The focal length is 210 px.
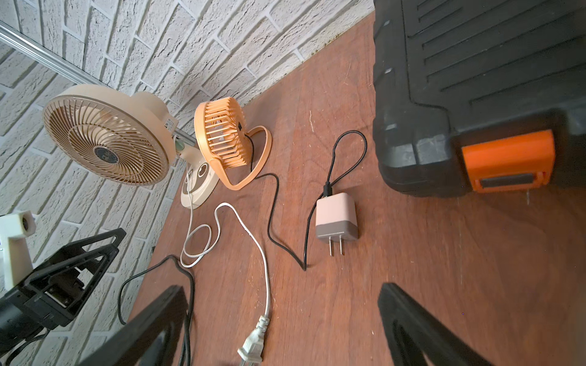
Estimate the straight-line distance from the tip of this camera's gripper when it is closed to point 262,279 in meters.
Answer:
0.22

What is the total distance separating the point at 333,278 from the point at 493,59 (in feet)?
0.67

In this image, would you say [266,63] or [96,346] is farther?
[96,346]

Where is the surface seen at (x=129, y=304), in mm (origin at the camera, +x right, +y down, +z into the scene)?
(-476, 359, 634)

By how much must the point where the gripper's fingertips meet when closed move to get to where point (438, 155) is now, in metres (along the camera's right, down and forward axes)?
(0.099, -0.066, 0.036)

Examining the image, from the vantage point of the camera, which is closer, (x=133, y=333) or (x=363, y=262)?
(x=133, y=333)

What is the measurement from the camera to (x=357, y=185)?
0.788 ft

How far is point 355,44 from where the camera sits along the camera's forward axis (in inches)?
13.94

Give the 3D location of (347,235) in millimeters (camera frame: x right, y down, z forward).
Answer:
(64, 53, 208)

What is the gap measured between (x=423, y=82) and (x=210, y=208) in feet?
1.56

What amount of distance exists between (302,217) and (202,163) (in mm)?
421

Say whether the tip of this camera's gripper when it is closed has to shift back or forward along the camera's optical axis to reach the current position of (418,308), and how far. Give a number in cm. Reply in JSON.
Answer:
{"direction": "back", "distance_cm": 2.1}

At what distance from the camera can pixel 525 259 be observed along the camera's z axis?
133 mm

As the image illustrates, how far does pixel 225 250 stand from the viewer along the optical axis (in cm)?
39.0

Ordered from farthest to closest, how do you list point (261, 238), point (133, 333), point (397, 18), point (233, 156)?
point (233, 156), point (261, 238), point (397, 18), point (133, 333)

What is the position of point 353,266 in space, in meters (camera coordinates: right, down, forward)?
(0.071, 0.082, 0.208)

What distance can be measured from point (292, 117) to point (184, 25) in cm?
33.6

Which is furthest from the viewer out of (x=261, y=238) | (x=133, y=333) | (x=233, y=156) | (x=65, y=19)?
(x=65, y=19)

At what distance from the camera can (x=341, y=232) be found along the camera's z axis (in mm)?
205

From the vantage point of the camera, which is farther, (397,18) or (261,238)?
(261,238)

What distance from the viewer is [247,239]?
353 mm

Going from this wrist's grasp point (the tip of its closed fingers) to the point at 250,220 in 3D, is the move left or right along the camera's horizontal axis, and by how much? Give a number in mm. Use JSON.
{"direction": "left", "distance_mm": 60}

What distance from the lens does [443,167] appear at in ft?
0.44

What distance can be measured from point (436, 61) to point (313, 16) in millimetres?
367

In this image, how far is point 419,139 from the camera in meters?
0.14

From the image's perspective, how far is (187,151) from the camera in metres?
0.58

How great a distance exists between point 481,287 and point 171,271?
592mm
